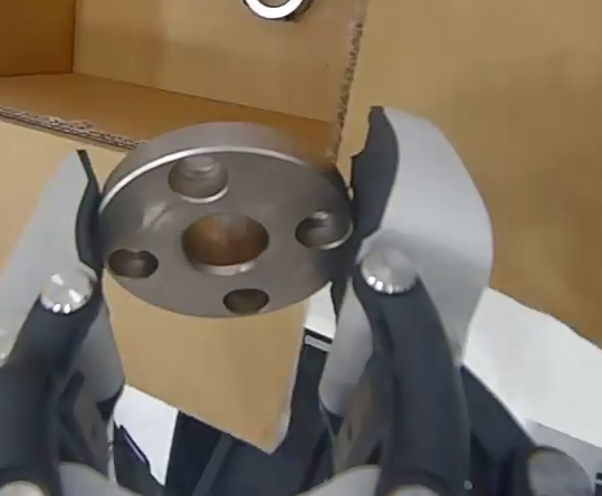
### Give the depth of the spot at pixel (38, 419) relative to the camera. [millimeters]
About 68mm

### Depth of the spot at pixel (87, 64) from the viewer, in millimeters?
About 443mm

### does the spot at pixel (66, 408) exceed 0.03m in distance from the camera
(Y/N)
Y

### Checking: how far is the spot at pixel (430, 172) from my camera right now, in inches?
About 3.8in

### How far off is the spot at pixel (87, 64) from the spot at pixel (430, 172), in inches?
About 17.2in

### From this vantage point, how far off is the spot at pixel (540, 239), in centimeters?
About 17.0cm

